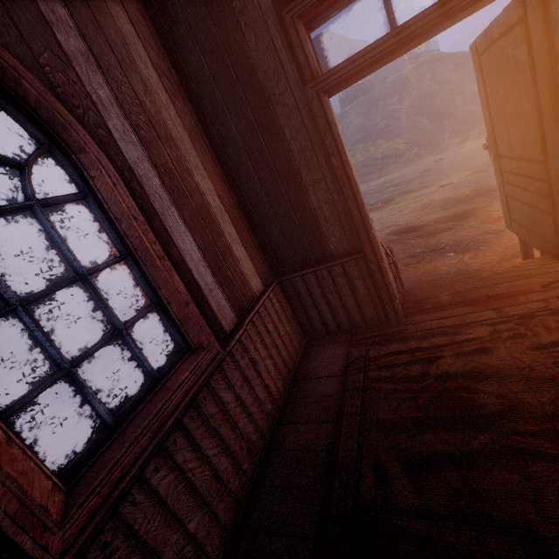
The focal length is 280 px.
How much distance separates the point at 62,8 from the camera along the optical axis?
5.53 ft

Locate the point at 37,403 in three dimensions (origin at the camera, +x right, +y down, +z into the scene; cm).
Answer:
(-732, 377, 848)

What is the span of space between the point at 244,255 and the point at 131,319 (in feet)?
4.45

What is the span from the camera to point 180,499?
1462 millimetres

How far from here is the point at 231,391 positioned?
6.59 feet

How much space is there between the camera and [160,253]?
1.73m

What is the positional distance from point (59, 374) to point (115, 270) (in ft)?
88.3

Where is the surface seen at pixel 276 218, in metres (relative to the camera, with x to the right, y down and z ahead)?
(-0.03, -0.61, 2.83)

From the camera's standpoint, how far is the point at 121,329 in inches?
58.0

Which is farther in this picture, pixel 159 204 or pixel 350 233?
pixel 350 233

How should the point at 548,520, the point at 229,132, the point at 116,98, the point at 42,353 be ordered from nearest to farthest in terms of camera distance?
the point at 548,520 → the point at 116,98 → the point at 229,132 → the point at 42,353

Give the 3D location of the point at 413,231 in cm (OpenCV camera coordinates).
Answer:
(384, -139, 801)

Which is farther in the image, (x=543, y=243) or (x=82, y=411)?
(x=82, y=411)

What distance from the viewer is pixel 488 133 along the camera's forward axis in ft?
10.9

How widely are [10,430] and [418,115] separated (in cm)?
3456

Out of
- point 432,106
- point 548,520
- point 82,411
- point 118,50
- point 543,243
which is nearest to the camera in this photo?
point 548,520

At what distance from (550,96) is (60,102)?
10.4 ft

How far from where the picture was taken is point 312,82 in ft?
7.11

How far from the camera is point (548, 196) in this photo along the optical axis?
8.06ft

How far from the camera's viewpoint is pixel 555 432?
4.71 ft

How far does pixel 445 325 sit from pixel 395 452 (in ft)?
4.28

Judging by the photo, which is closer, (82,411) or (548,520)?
(548,520)

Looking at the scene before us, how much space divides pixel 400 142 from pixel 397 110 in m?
6.12
